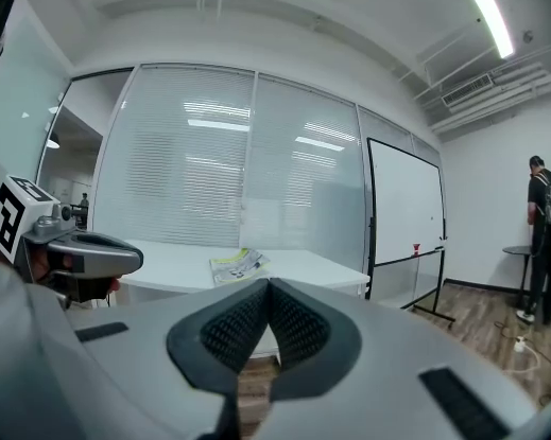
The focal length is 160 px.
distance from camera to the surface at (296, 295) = 8 centimeters
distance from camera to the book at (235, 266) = 58 centimeters
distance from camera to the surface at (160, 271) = 45 centimeters
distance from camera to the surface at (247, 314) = 8 centimeters
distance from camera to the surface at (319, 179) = 122 centimeters
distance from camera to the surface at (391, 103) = 156 centimeters
